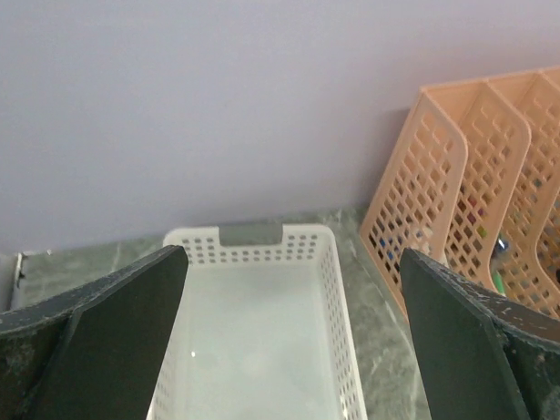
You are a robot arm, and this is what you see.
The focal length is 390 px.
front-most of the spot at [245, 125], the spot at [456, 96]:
The spot at [456, 96]
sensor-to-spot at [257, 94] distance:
44 centimetres
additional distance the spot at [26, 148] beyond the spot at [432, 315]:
33 centimetres
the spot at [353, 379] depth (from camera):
40 centimetres
